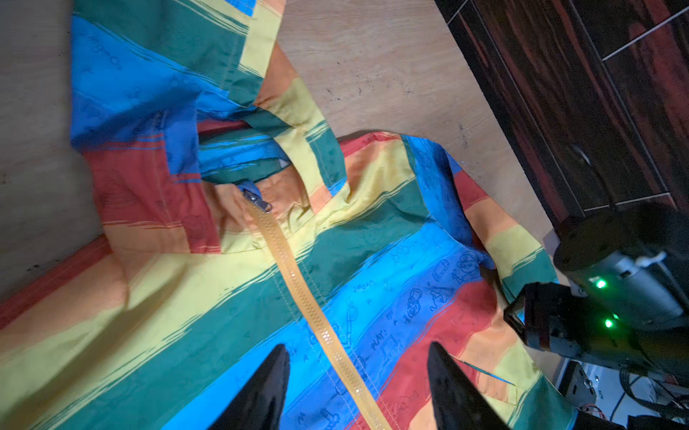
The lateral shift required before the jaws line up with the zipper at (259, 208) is 87 millimetres left.
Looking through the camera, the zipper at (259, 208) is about 231 millimetres away.
